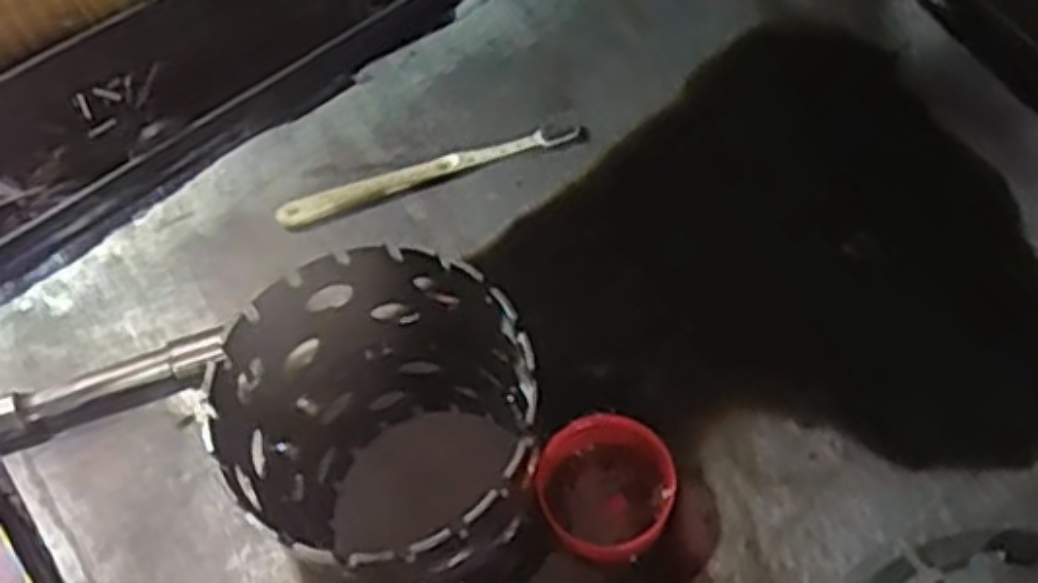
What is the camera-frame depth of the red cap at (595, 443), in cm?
54.6
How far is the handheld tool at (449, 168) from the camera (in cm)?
64.2
